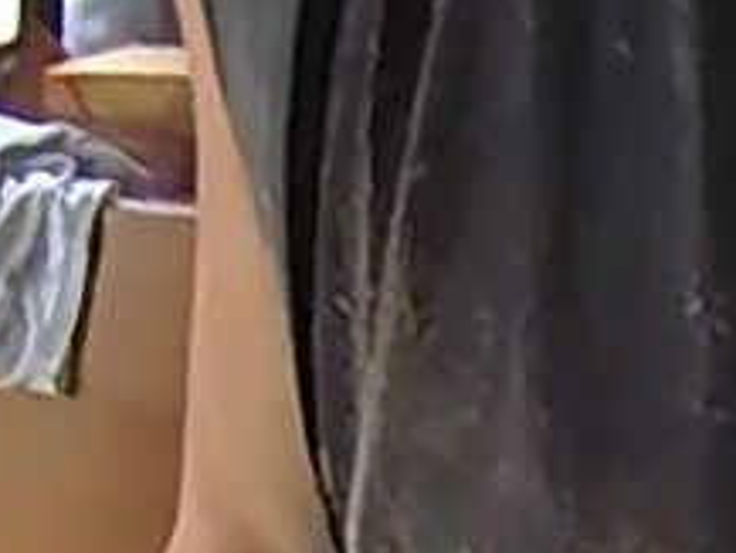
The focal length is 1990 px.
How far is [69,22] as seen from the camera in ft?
6.473

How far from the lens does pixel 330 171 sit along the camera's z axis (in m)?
0.259

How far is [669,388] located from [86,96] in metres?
1.516

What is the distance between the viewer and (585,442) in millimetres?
230

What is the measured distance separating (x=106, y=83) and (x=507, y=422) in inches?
59.67

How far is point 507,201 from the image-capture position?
0.774 ft

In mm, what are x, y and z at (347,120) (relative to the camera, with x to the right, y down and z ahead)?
(-3, -20, 255)

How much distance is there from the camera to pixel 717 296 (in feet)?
0.703

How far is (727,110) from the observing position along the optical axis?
21.3 centimetres

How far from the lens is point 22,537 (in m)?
1.445

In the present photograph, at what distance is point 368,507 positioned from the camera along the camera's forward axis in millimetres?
262

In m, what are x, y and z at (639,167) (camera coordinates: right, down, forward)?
(0.029, -0.012, 0.223)

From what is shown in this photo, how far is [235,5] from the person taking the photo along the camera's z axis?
27.5cm

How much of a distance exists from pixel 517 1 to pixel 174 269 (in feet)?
4.073

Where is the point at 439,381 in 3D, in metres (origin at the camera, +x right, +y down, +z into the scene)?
(0.009, 0.013, 0.247)

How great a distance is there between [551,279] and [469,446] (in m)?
0.026
